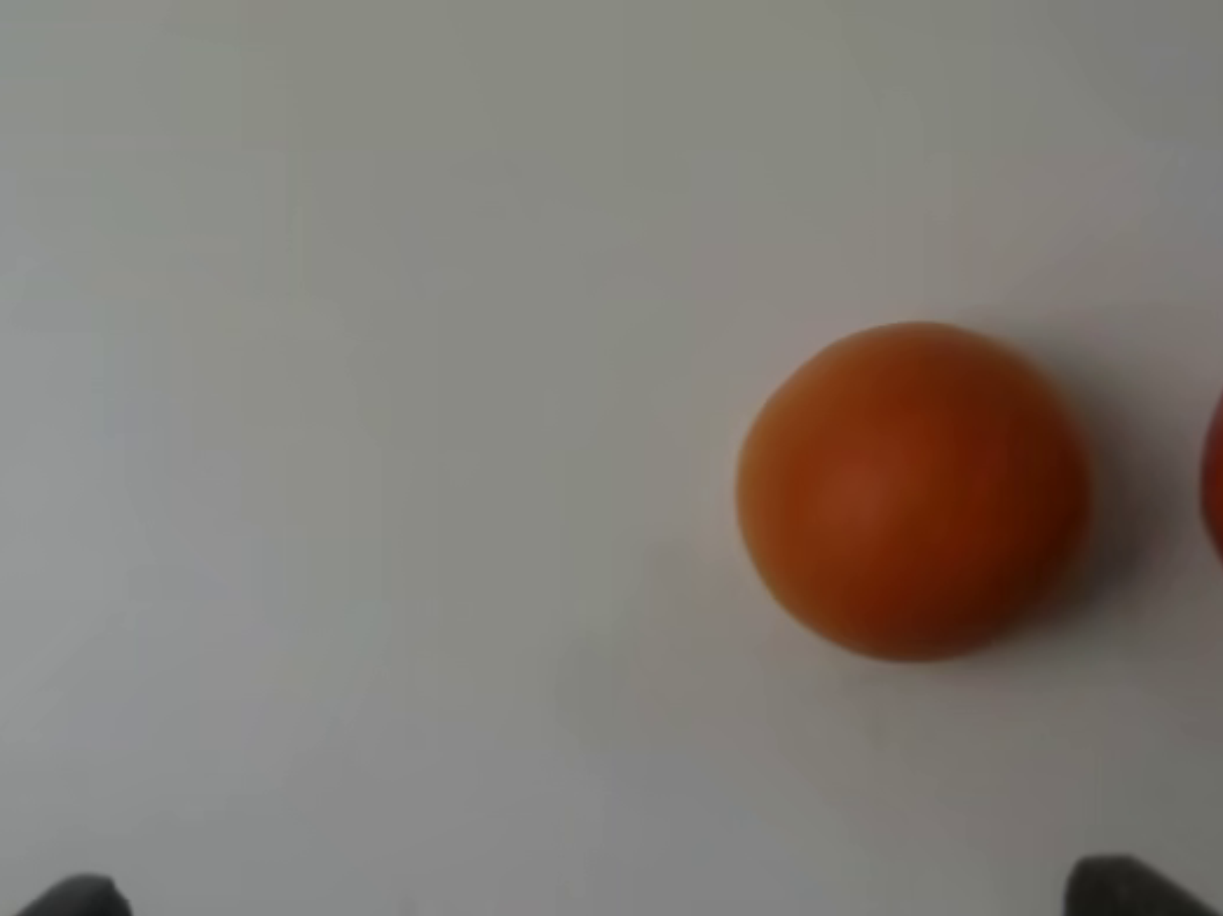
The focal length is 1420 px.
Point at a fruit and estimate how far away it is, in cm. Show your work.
Position in the image: (912, 469)
Edges: (791, 613), (1034, 369)
Size in pixels = sqrt((1034 - 791)^2 + (613 - 369)^2) = 344 px
Real size: about 6.5 cm
Depth = focal length * real size / size in pixels = 1420 * 6.5 / 344 = 26.8 cm
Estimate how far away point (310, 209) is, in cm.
31.1
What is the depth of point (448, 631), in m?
0.306
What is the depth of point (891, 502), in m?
0.261
